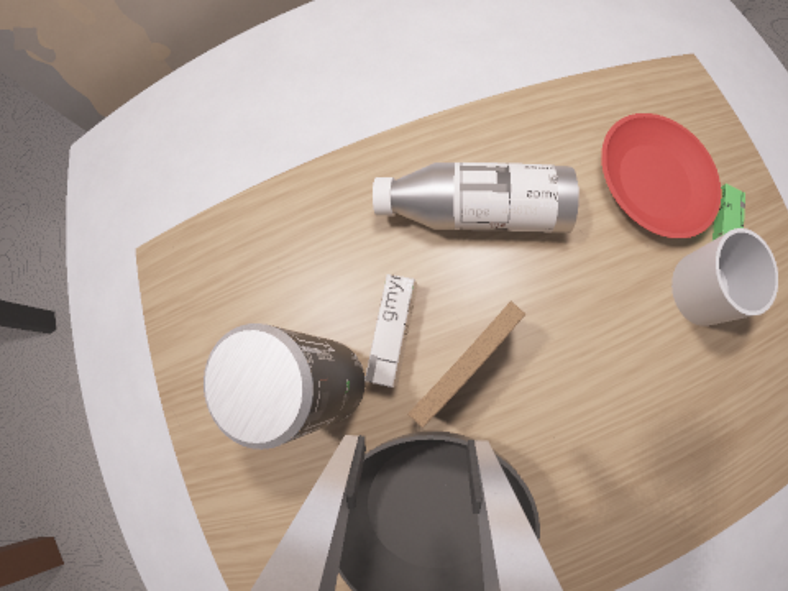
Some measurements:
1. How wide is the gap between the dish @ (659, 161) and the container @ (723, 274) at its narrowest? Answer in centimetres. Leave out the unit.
1
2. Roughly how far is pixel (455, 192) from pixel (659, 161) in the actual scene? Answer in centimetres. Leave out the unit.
20
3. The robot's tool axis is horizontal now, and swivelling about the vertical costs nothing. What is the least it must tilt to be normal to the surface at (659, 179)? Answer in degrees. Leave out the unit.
90
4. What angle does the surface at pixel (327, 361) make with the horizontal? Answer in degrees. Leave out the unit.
90
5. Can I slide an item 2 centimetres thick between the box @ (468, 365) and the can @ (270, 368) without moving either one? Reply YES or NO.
YES.
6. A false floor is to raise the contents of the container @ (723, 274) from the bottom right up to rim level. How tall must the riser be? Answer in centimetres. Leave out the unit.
7
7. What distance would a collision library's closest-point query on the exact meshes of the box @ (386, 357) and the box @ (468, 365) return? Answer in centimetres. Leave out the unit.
2
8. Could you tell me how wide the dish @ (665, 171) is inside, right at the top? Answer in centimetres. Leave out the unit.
11
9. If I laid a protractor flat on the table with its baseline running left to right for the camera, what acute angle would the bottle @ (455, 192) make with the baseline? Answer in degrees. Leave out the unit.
3
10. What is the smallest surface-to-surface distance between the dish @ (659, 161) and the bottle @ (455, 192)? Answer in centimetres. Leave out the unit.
3
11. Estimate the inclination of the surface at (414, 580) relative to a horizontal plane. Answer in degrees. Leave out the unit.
69
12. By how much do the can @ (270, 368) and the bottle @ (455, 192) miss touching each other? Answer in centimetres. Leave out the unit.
10
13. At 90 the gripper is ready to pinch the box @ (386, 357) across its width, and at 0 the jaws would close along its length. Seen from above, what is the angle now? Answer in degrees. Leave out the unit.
81
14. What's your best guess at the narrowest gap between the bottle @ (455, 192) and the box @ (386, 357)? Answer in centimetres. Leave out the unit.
4
